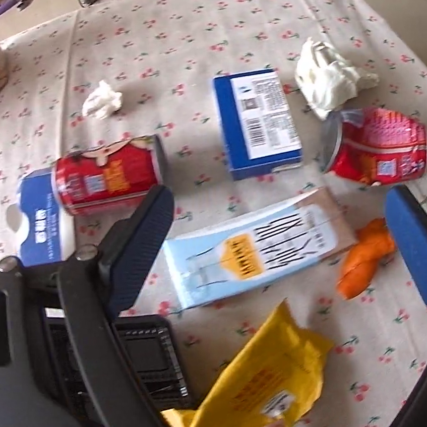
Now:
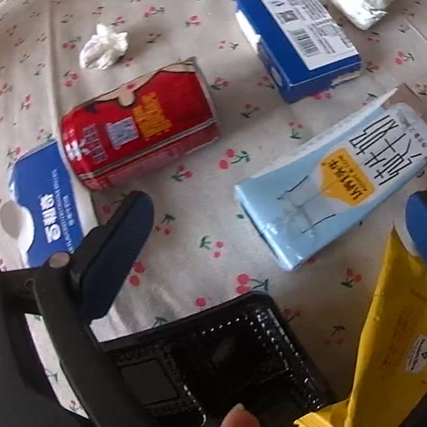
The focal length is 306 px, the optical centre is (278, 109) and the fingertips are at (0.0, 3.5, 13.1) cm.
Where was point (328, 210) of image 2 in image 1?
[222, 277]
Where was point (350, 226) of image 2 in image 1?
[235, 293]
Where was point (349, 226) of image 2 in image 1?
[238, 292]
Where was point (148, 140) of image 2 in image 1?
[112, 193]
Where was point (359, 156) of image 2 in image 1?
[258, 243]
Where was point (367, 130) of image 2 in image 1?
[272, 223]
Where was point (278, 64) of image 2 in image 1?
[227, 149]
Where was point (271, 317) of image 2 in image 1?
[165, 336]
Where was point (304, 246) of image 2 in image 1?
[197, 297]
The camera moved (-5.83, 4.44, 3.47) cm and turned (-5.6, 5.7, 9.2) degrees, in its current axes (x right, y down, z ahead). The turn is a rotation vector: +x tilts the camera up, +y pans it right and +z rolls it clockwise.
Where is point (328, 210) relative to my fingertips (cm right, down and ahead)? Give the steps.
In image 1: (222, 277)
Lens distortion: large, but it has little effect on this depth
Without the rotation = (222, 277) rotated by (5.6, -5.7, -9.2) degrees = (218, 252)
Shift in x = 218 - 328 = -110 px
Pixels from centre = 218 - 278 = -60 px
Depth = (focal length * move right - pixels from centre * move ahead) / shift = (306 * (-5.83) - (-60) * 3.47) / (-110) = (-1783.98 - (-208.2)) / (-110) = -1575.78 / (-110) = 14.3 cm
Right of the camera ~ 2.5 cm
Down from the camera ~ 5.0 cm
From the fingertips = (right, down, depth) - fingertips = (2.5, 5.0, 14.3) - (0.0, 3.5, 13.1) = (2.5, 1.5, 1.2) cm
Is that point where the fingertips would close? maybe
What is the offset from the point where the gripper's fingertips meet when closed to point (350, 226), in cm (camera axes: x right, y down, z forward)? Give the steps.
In image 1: (235, 293)
Lens distortion: large, but it has little effect on this depth
Without the rotation = (235, 293) rotated by (5.6, -5.7, -9.2) degrees = (233, 263)
Shift in x = 233 - 350 = -117 px
Pixels from centre = 233 - 278 = -45 px
Depth = (focal length * move right - pixels from centre * move ahead) / shift = (306 * (-5.83) - (-45) * 3.47) / (-117) = (-1783.98 - (-156.15)) / (-117) = -1627.83 / (-117) = 13.9 cm
Right of the camera ~ 3.5 cm
Down from the camera ~ 5.7 cm
From the fingertips = (right, down, depth) - fingertips = (3.5, 5.7, 13.9) - (0.0, 3.5, 13.1) = (3.5, 2.2, 0.8) cm
Is that point where the fingertips would close? no
